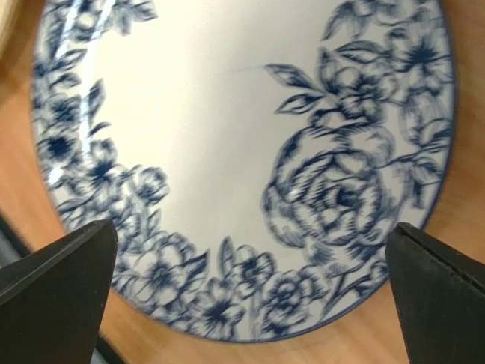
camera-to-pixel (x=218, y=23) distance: 22.5 cm
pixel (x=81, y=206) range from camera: 26.8 cm
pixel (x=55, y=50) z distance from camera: 26.0 cm
